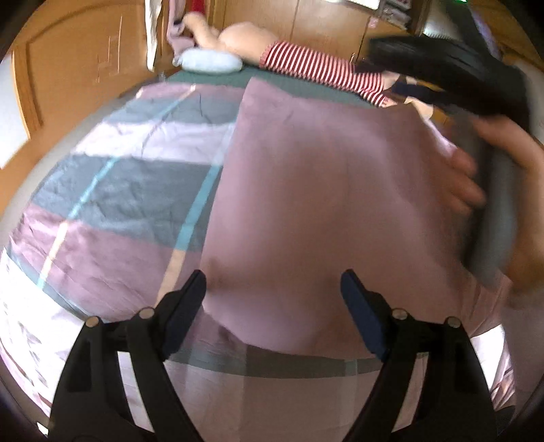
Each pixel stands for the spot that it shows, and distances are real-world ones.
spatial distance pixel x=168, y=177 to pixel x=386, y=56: 32.7 centimeters.
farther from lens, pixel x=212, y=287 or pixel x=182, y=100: Pixel x=182, y=100.
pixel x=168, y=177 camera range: 29.8 centimeters.
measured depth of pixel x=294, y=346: 12.1 centimeters.
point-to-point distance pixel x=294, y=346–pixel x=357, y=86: 97.5 centimeters.
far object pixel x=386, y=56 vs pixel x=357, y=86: Pixel x=357, y=86.
